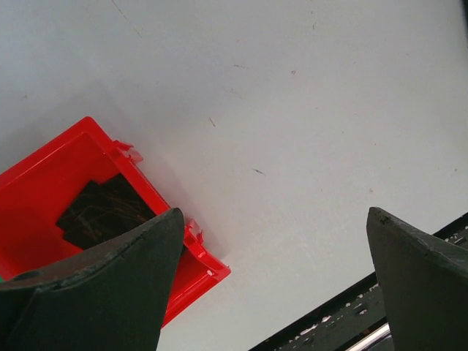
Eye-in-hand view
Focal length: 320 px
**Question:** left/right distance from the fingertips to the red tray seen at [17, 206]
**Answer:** left: 21.8 centimetres

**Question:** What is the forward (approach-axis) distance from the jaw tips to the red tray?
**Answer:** 6.7 centimetres

